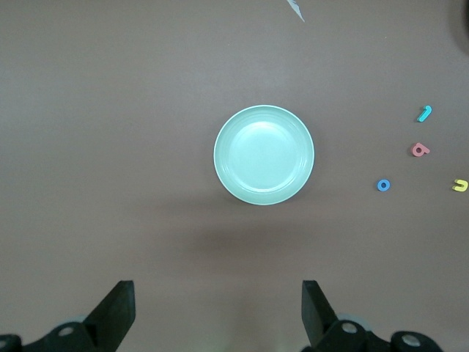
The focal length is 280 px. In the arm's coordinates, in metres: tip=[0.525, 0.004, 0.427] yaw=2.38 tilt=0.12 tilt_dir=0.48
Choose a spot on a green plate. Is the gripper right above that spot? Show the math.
Green plate: pixel (264, 148)
Going straight down, the gripper lands at: (239, 168)
Gap right in the picture ≈ 0.051 m
Gap up in the picture ≈ 0.039 m
Picture right, in the arm's axes = (cos(yaw), sin(yaw)) = (cos(2.38), sin(2.38)) = (-0.724, 0.690)
Picture up, in the arm's axes = (-sin(yaw), cos(yaw)) = (-0.690, -0.724)
Move = gap right * picture right + gap up * picture up = 0.051 * (-0.724, 0.690) + 0.039 * (-0.690, -0.724) = (-0.064, 0.007) m
New position = tip + move = (0.525, 0.004) + (-0.064, 0.007) = (0.461, 0.011) m
Length of the move = sqrt((-0.064)^2 + 0.007^2) = 0.064 m
Lined up (within 0.02 m)? 0.064 >= 0.02, so no
